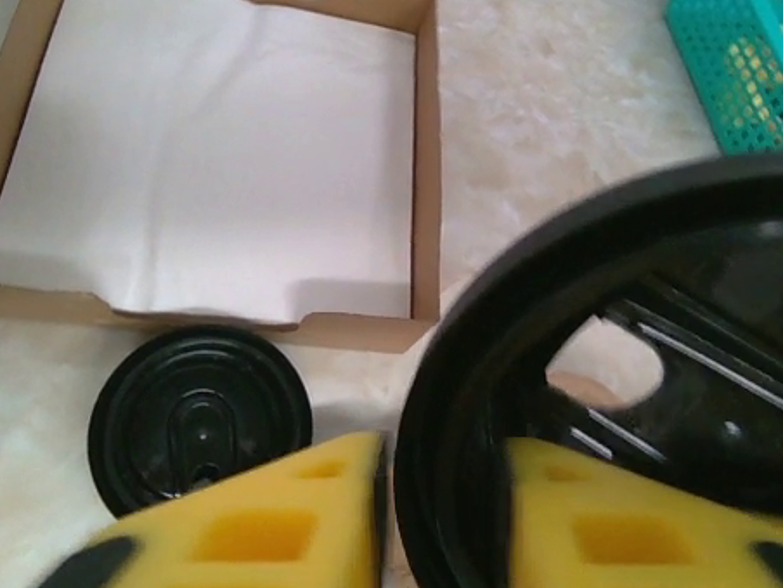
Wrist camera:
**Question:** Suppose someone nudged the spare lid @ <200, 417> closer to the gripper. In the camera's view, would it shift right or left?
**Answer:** right

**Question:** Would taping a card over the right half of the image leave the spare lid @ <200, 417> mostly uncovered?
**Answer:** yes

